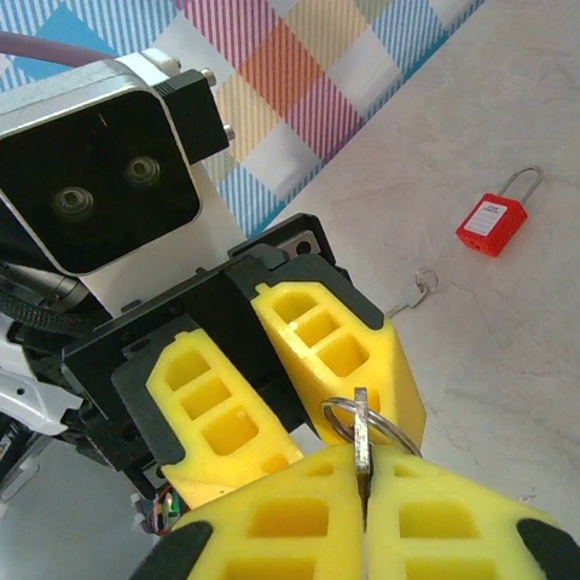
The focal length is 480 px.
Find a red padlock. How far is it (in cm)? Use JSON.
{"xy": [498, 216], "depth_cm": 38.4}
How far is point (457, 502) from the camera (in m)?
0.070
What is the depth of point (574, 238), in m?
0.353
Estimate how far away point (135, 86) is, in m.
0.114
